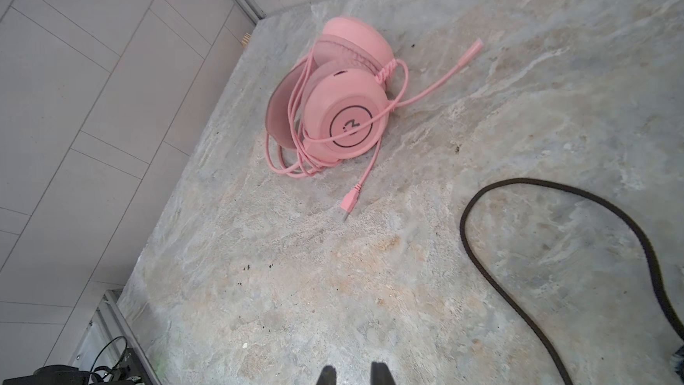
Find a pink headset. Give the pixel, then the depth in cm. Answer 'none' if you can't see it.
(348,112), 28.2 centimetres
